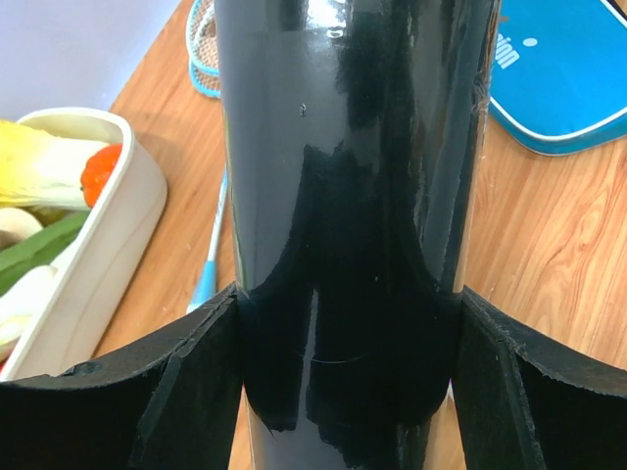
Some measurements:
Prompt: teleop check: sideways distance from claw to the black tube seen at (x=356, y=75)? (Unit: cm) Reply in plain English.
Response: To line the gripper up with the black tube, it needs to move 0.2cm right.

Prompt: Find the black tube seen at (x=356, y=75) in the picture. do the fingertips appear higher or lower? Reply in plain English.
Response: The fingertips are lower in the picture.

